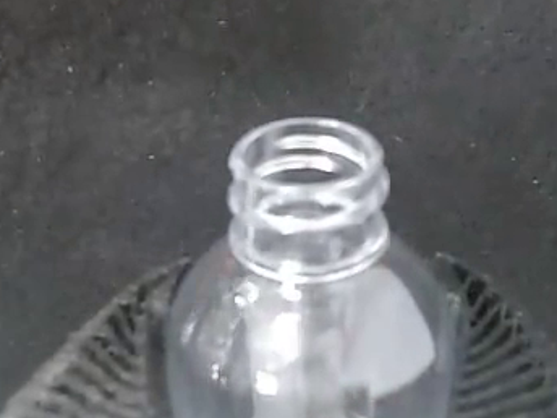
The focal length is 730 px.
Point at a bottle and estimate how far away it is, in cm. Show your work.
Location: (310, 337)
Edge pixels: (167, 353), (452, 353)
Span in pixels = 452 − 167 = 285 px
Actual span ≈ 4.3 cm
Depth = focal length × actual span ÷ span in pixels = 730 × 4.3 ÷ 285 = 11.0 cm
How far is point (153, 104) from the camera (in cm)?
19.3
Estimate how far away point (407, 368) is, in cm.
10.8
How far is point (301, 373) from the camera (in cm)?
10.5
